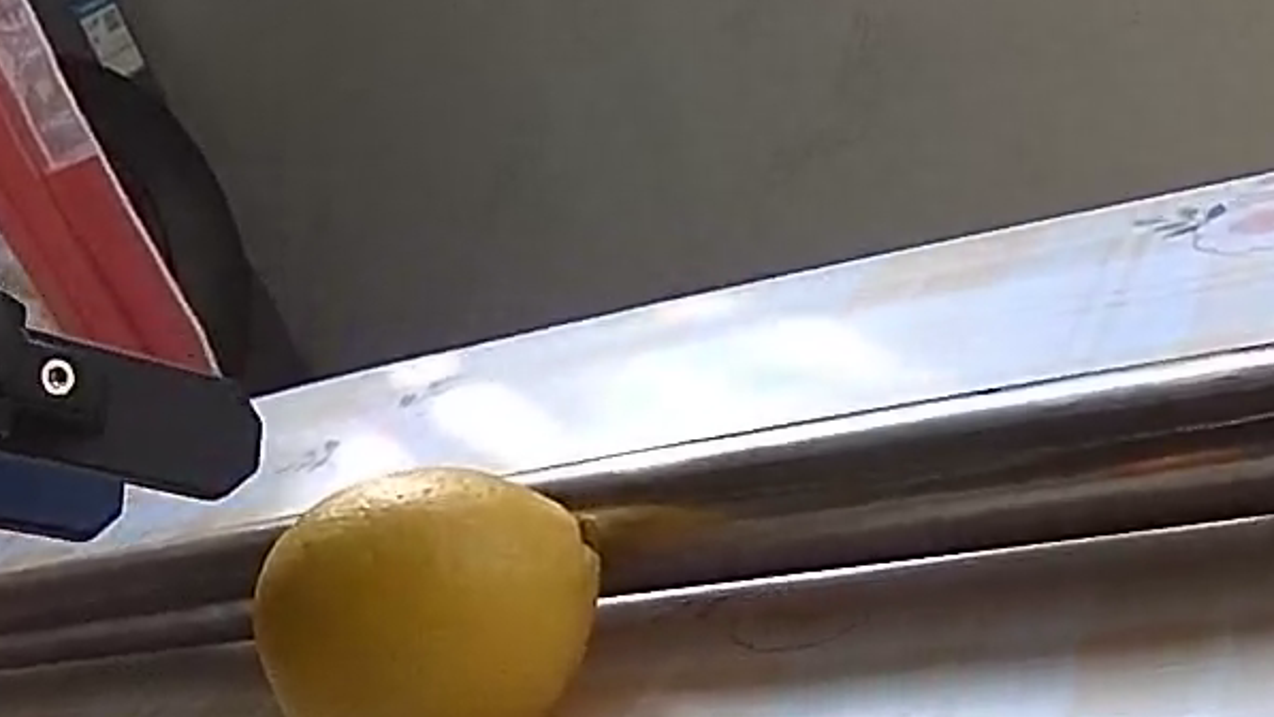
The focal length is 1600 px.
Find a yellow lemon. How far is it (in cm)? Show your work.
Pixel: (425, 609)
Opposite edges: (255, 623), (590, 623)
Apparent size = 590 - 255 = 335 px
True size ~ 6.1 cm
Distance from the camera = focal length * true size / apparent size = 1600 * 6.1 / 335 = 29.1 cm
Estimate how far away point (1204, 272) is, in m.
0.360
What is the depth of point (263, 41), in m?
1.686
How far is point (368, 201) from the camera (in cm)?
174.8
